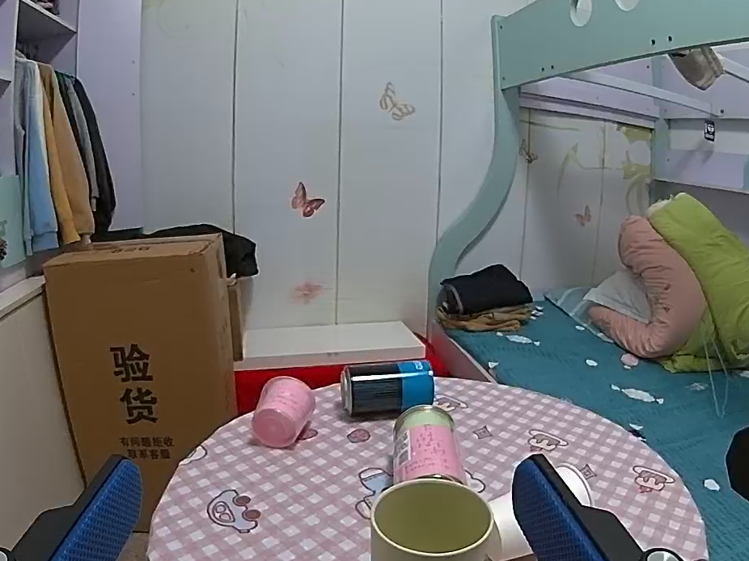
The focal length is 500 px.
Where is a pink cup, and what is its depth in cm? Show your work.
Position in the image: (287, 401)
Endpoints: (269, 445), (296, 378)
Apparent size = sqrt((296 - 269)^2 + (445 - 378)^2) = 72 px
Actual size ≈ 8.7 cm
Depth = focal length * actual size / apparent size = 500 * 8.7 / 72 = 60.4 cm
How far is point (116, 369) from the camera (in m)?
1.19
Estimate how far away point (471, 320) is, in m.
1.74
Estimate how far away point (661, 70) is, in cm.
172.7
